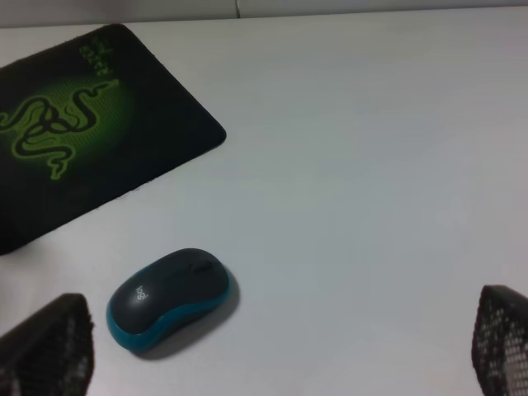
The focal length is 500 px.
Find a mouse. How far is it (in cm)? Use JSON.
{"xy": [184, 285], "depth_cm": 37.8}
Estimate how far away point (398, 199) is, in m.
0.45
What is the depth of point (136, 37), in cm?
64.0
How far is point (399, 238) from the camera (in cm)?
42.8
